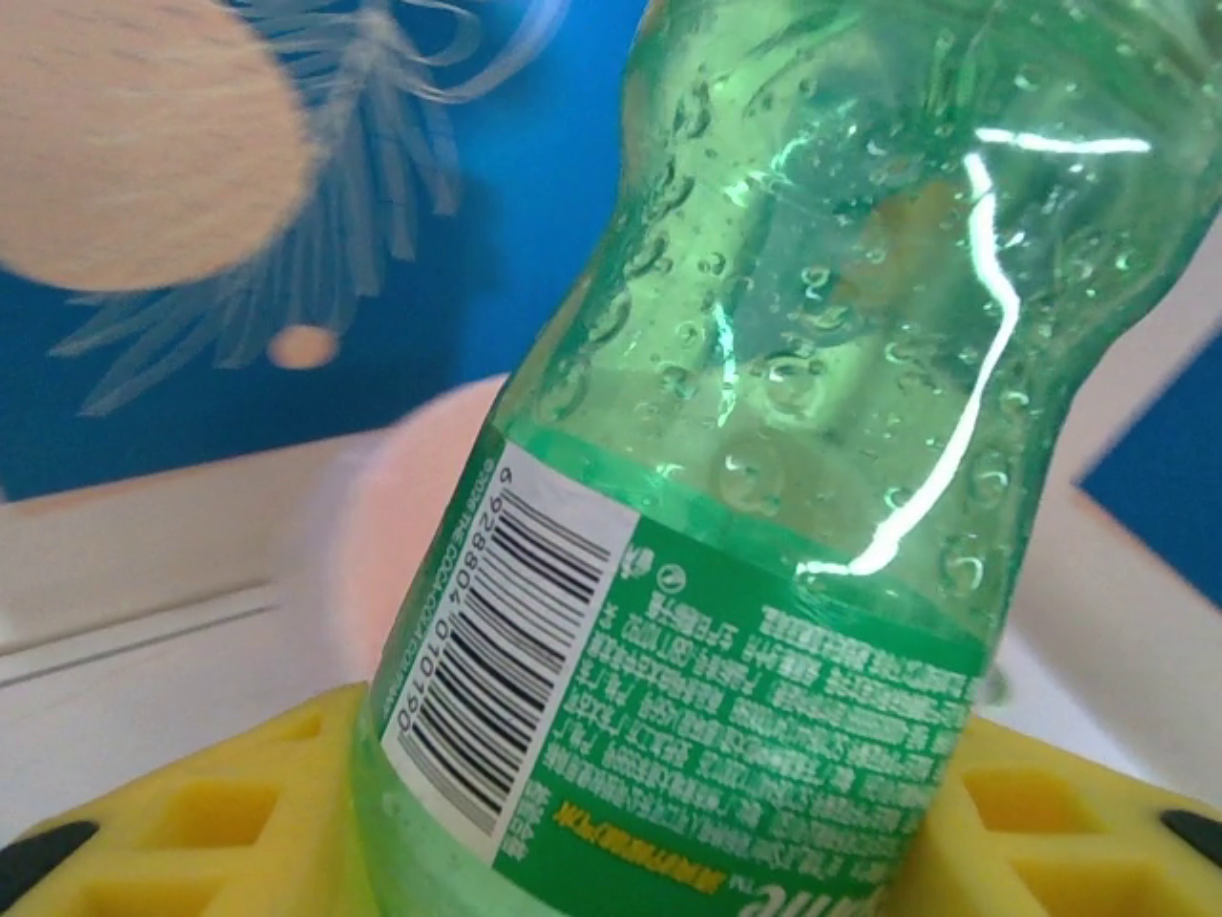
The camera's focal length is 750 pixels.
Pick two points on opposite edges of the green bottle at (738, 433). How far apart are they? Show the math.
Actual size ~ 4.6 cm
Endpoints: (533, 348), (1022, 550)
Size in the image = sqrt((1022 - 533)**2 + (550 - 348)**2) = 529 px
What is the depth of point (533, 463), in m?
0.062
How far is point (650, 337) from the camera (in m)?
0.062
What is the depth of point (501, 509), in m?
0.064
